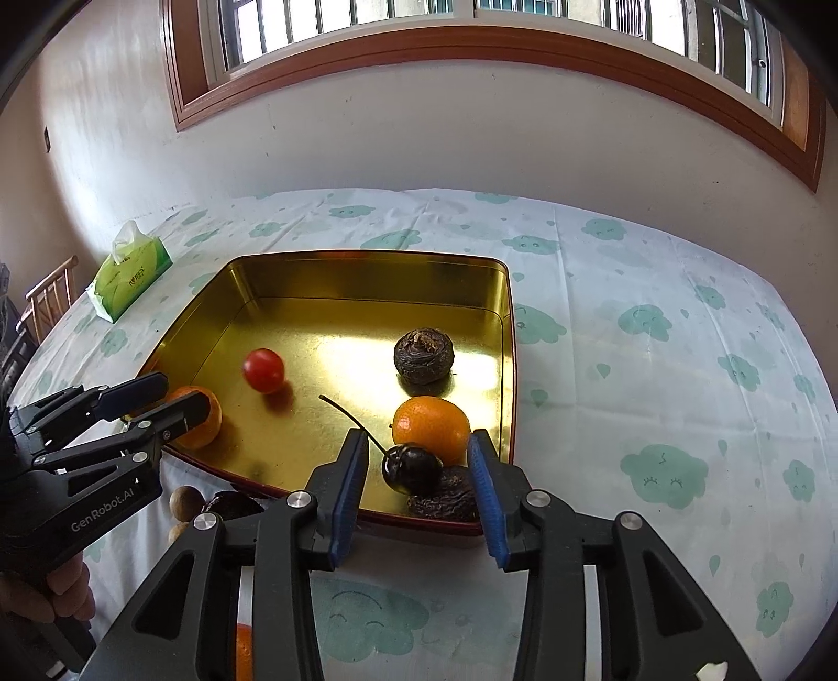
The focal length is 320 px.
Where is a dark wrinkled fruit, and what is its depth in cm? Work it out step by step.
Location: (423, 355)
Edges: (394, 356), (453, 356)
Apparent size = 453 - 394 = 59 px
Physical size ~ 3.7 cm
Distance from the camera = focal length * physical size / apparent size = 320 * 3.7 / 59 = 20.1 cm
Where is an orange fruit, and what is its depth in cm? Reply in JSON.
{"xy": [434, 424], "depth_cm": 15.3}
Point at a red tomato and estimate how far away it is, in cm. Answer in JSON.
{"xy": [263, 370], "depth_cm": 19.3}
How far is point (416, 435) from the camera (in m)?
0.154
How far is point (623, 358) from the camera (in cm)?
21.0
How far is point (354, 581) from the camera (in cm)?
12.8
